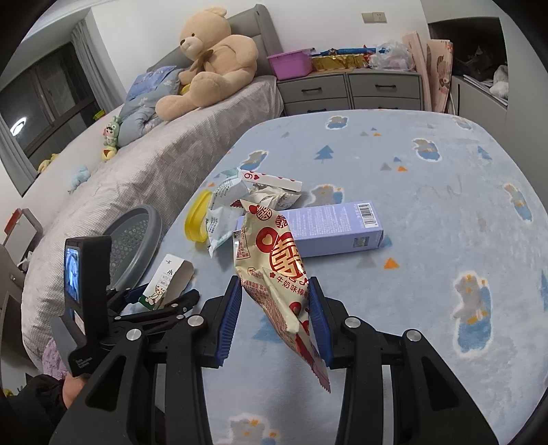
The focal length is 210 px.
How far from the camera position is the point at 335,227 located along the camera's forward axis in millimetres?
198

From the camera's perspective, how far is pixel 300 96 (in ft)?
3.844

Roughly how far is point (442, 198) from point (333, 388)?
0.261 meters

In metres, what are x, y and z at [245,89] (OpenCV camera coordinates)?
(-0.164, -0.789, 0.990)

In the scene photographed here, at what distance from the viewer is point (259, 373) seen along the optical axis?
0.156 metres

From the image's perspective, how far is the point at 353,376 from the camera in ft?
0.159

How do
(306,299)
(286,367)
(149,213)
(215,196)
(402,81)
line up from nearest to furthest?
(306,299) < (286,367) < (215,196) < (149,213) < (402,81)

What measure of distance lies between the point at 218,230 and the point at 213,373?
0.522ft

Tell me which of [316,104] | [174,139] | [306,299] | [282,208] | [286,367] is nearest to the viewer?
[306,299]

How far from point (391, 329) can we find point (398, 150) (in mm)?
302

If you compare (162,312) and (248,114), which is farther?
(248,114)

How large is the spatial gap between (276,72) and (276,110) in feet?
0.942

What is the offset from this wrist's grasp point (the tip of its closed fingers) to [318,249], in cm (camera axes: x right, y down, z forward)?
(4.4, -1.6, 8.3)

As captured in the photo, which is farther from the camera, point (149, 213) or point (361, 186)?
point (149, 213)

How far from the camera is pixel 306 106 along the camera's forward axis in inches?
48.04

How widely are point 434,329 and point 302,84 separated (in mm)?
1402

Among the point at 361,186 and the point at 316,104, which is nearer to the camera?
the point at 361,186

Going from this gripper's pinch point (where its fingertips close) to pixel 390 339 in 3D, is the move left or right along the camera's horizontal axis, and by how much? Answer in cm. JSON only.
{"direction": "right", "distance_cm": 4.6}

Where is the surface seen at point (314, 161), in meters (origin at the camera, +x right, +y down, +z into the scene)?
(0.071, -0.120, 0.352)

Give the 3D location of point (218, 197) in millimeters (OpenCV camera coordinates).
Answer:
(-65, -37, 238)

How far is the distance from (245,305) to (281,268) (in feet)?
0.363

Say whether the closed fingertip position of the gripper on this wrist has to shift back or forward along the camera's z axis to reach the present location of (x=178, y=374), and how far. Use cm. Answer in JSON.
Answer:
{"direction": "back", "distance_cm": 8.2}

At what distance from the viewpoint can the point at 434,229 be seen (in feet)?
0.633

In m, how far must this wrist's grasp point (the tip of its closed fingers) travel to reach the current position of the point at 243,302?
0.099

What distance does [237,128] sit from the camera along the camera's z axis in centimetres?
89.9

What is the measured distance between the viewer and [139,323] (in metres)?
0.141

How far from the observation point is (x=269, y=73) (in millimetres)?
1182
